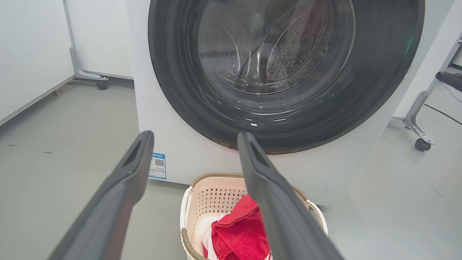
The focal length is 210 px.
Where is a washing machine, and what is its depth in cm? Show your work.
Location: (275, 33)
Edges: (134, 77), (403, 77)
Size in the image = 403 - 134 = 269 px
True size ≈ 51.8 cm
Distance = focal length · true size / size in the image = 210 · 51.8 / 269 = 40.4 cm
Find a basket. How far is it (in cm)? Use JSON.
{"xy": [215, 191], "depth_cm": 55.1}
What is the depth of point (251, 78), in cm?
47.8
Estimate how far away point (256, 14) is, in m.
0.404
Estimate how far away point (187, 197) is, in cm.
45.3
